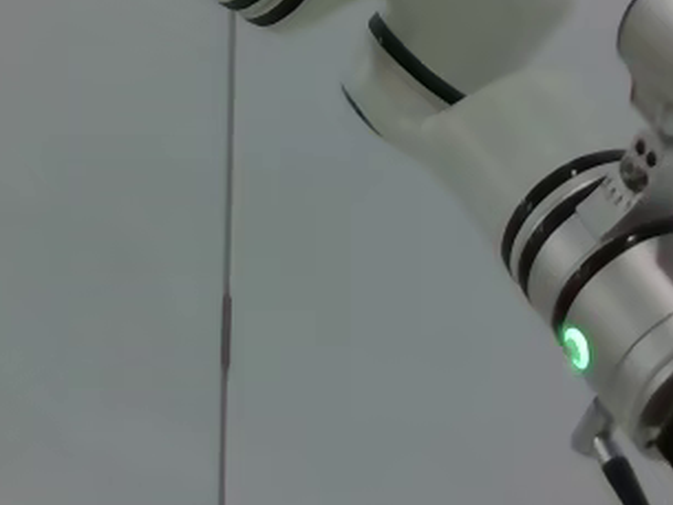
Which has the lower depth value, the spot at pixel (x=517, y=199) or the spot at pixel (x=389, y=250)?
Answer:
the spot at pixel (x=517, y=199)
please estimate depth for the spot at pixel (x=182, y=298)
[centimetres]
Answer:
74.4 cm
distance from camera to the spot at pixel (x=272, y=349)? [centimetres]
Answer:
76.1 cm
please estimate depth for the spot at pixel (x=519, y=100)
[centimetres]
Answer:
50.9 cm
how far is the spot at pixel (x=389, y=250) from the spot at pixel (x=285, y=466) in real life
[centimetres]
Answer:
13.9 cm
